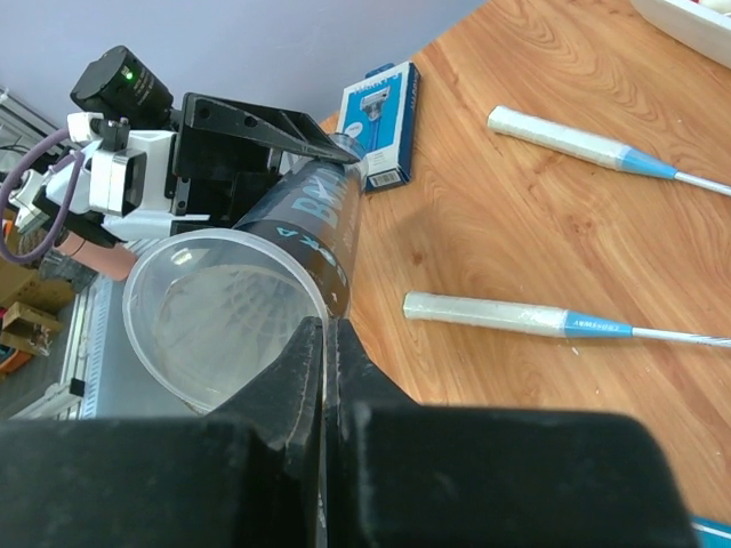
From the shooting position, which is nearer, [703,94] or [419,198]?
[703,94]

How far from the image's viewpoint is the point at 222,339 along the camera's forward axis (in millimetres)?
164

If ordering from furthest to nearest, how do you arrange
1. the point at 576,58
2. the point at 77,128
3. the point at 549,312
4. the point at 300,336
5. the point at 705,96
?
the point at 576,58, the point at 705,96, the point at 549,312, the point at 77,128, the point at 300,336

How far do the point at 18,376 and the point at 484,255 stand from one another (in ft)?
10.678

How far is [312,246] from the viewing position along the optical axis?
0.604 feet

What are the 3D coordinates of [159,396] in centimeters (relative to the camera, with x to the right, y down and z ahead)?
(-29.8, 17.8, 68.5)

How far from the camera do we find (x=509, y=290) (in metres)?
0.491

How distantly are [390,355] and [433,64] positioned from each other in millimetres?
438

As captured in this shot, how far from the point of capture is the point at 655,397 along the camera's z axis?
38.8 cm

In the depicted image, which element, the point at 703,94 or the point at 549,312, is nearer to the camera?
the point at 549,312

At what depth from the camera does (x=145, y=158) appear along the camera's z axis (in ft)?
1.104

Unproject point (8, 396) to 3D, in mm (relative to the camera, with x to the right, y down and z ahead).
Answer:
(-2149, 741, 2761)

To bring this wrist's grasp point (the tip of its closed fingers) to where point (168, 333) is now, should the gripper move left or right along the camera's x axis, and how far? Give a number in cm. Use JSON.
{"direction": "left", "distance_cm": 4.7}

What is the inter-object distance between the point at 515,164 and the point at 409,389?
27.3 centimetres

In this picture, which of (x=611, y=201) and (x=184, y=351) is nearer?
(x=184, y=351)

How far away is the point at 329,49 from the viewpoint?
763 millimetres

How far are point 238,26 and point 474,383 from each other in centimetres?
59.8

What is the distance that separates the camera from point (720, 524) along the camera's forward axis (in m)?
0.328

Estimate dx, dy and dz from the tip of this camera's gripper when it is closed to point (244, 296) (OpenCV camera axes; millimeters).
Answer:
(-23, -10, 17)

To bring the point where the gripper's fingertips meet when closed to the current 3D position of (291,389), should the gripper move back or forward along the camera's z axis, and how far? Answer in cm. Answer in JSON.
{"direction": "back", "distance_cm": 6.0}

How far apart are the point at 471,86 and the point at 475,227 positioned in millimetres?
223

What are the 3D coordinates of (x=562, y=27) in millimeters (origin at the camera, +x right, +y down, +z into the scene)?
(239, -300, 613)

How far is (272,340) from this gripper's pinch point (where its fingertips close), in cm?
2.3

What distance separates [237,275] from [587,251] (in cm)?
39.4

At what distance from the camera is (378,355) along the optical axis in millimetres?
535

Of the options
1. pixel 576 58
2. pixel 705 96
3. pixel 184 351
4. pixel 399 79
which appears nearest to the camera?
pixel 184 351

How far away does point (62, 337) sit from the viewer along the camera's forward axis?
2.736 m
